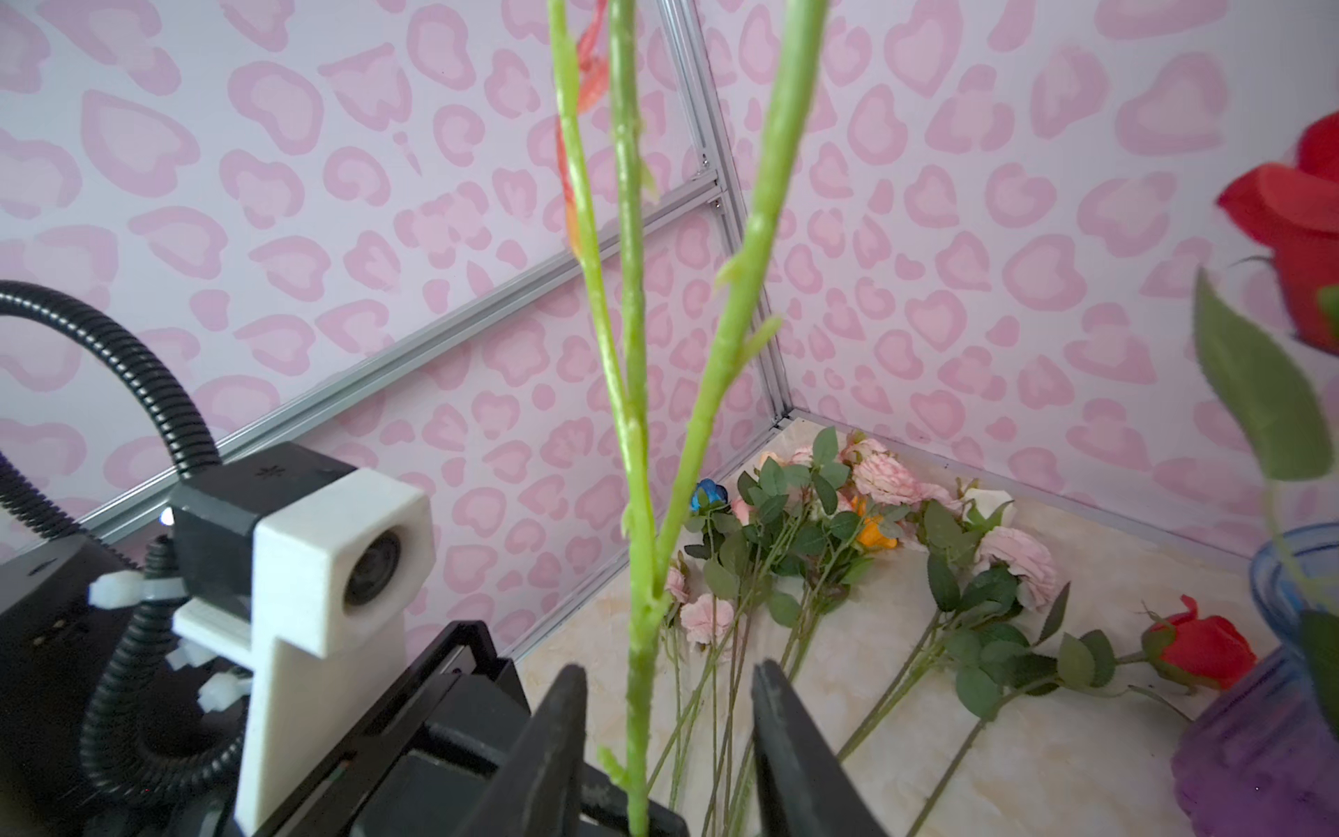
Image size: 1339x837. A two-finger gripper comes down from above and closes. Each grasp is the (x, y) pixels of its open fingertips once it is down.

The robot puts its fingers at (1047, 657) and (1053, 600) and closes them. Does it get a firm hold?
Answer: No

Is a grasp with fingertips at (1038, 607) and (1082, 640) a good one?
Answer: Yes

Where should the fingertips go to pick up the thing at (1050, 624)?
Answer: [[1033, 619], [1075, 640]]

